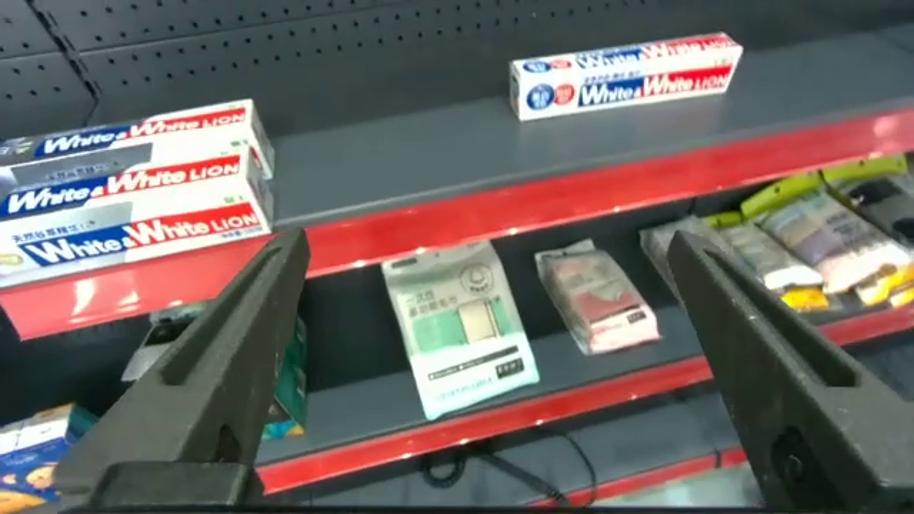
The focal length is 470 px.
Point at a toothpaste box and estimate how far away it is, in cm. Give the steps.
Pixel: (677, 69)
Opposite edges: (623, 47), (630, 105)
Apparent span = √((630 − 623)² + (105 − 47)²) = 58 px
Physical span ≈ 4.9 cm
Depth = focal length × physical span ÷ apparent span = 470 × 4.9 ÷ 58 = 39.7 cm
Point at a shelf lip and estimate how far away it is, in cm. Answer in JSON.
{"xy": [290, 473], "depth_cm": 66.3}
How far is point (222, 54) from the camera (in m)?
0.511
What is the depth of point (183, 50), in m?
0.502
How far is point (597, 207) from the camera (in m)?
0.373
